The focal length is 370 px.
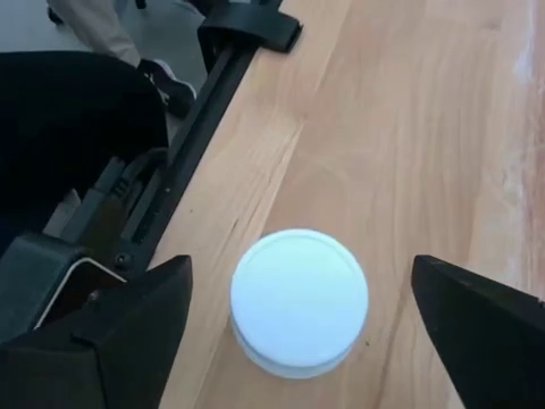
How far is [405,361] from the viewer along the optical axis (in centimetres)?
14.8

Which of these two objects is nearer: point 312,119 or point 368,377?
point 368,377

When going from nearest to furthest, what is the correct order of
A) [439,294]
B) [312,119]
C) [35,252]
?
[439,294] → [35,252] → [312,119]

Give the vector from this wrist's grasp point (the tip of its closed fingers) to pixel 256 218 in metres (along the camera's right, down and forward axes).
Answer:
(-0.016, -0.012, 0.067)

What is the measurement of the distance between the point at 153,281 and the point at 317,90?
0.524 ft

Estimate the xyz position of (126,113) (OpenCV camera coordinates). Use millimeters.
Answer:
(-185, -116, 460)

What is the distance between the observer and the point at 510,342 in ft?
0.23

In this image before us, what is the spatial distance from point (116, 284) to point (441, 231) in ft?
0.47

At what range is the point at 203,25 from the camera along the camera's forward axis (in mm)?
226

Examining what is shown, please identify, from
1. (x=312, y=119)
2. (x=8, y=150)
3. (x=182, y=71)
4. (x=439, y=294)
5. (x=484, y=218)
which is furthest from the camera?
(x=182, y=71)

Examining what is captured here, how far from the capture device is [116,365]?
6.3cm

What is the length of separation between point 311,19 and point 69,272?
20.5 cm

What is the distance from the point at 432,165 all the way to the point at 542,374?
0.14 m

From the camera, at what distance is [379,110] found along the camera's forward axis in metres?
0.20

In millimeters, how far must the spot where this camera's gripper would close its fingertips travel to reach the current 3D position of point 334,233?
67

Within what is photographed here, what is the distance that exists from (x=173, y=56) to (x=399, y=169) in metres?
1.27

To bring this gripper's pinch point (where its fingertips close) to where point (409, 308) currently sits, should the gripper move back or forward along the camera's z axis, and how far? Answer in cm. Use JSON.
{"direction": "forward", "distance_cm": 4.8}

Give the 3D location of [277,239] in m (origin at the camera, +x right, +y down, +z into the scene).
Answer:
(0.001, 0.009, 0.093)

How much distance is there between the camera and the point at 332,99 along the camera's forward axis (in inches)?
8.13

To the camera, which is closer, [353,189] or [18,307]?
[18,307]

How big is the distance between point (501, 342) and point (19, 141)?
46.4 centimetres

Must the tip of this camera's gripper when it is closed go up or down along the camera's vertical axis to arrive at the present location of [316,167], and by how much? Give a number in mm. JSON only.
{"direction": "up", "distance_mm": 38}

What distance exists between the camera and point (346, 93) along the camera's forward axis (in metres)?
0.21

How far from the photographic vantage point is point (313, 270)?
9.0cm

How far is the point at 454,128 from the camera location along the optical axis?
0.646 ft

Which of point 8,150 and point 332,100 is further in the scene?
point 8,150

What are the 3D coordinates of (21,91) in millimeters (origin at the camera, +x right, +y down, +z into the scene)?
(-275, -124, 392)
